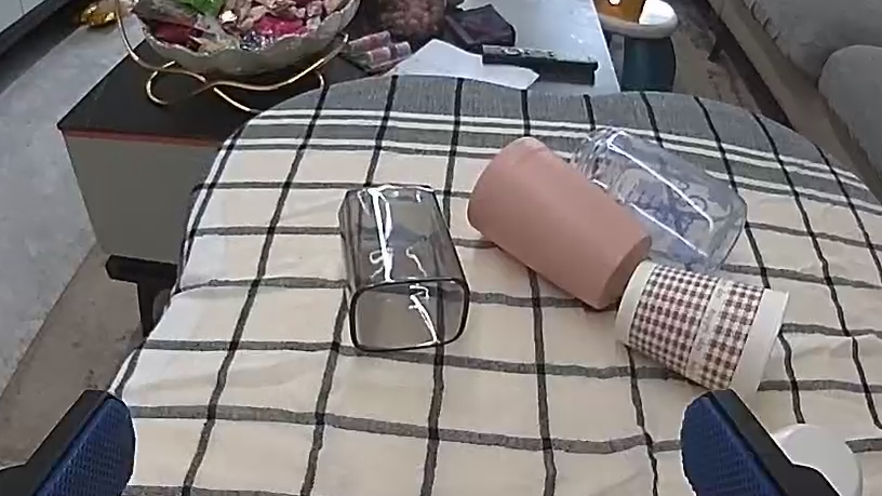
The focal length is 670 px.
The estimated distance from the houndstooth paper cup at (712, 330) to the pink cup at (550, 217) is 12cm.
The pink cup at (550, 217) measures 7cm across.
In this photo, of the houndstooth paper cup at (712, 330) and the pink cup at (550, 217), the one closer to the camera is the houndstooth paper cup.
